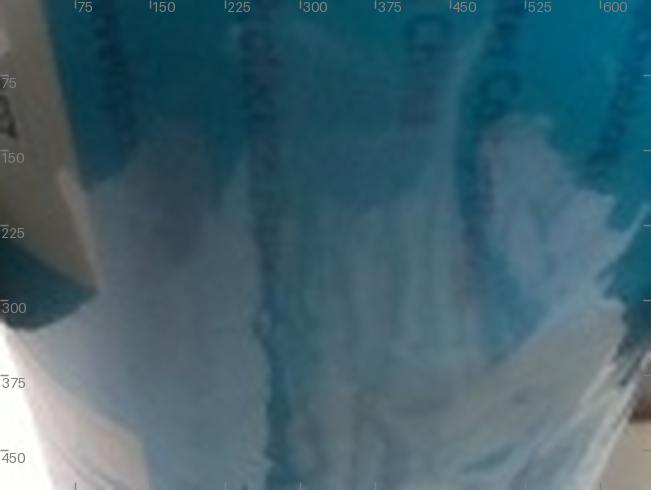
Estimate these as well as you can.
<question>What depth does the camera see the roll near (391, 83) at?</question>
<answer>It's about 2.3 in away.</answer>
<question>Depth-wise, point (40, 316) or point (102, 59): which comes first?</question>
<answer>Point (102, 59) is closest.</answer>
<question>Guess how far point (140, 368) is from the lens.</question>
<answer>The depth is 3.1 in.</answer>
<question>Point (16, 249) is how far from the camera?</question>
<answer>The camera is 3.1 in from point (16, 249).</answer>
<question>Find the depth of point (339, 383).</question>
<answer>About 3.0 in.</answer>
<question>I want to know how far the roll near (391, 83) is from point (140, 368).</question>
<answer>Close to 1.3 in.</answer>
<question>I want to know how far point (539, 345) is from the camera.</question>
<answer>About 3.1 in.</answer>
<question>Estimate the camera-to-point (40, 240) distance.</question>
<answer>The camera is 3.0 in from point (40, 240).</answer>
